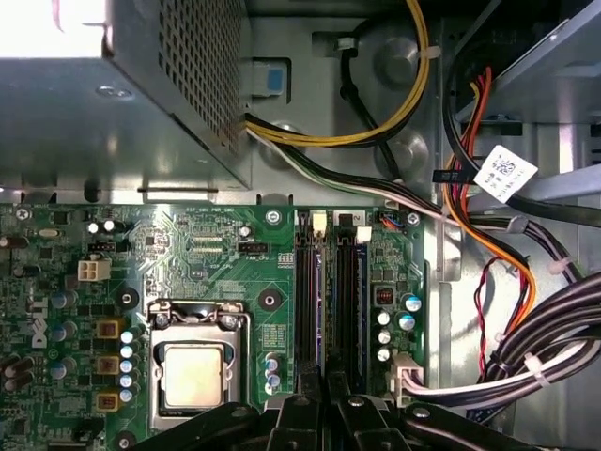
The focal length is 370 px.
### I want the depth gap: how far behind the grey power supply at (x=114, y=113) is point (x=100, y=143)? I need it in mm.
26 millimeters

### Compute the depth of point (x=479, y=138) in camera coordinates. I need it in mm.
200 millimeters

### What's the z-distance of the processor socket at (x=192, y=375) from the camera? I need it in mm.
186 millimeters

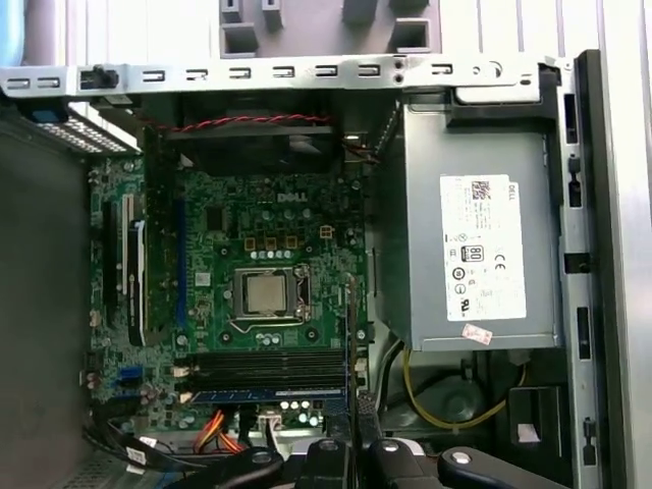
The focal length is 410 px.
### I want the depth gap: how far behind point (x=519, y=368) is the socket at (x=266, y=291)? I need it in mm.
61 millimeters

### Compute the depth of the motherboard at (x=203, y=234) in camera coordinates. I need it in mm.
357 millimeters

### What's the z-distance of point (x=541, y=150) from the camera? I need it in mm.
219 millimeters

